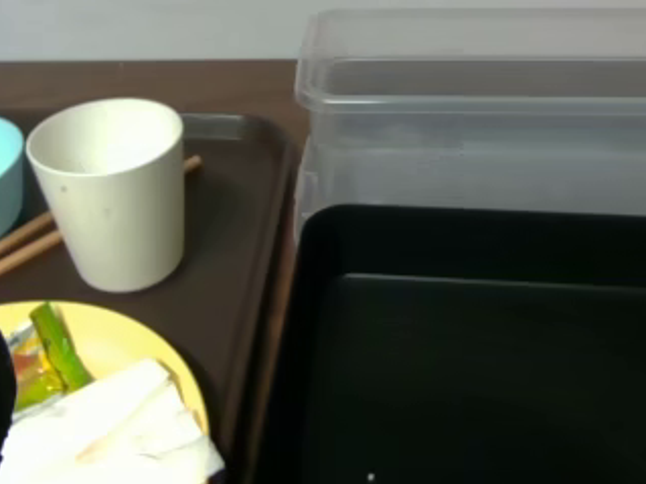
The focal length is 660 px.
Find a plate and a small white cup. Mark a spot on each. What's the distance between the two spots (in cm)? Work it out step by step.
Plate: pixel (116, 341), depth ≈ 30.9 cm
Small white cup: pixel (106, 144), depth ≈ 35.6 cm
Gap in the image plane ≈ 9.5 cm
Depth gap = 35.6 - 30.9 = 4.7 cm
Straight-line distance = √(gap in the image plane² + depth gap²) = √(9.5² + 4.7²) = 10.6 cm
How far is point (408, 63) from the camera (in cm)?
44.8
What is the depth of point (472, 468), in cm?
26.0
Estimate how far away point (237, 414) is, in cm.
27.9
